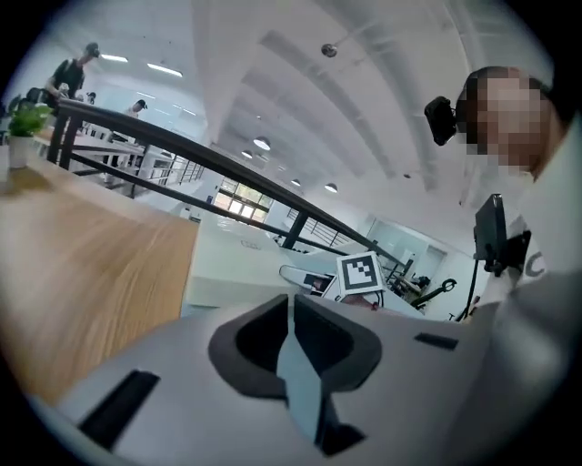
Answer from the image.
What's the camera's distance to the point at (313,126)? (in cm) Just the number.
388.7

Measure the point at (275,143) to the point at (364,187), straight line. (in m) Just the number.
4.461

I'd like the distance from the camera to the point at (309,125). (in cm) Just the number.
386.3

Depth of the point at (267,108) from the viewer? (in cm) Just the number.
356.8

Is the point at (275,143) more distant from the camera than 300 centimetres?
yes

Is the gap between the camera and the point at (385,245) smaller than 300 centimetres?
no

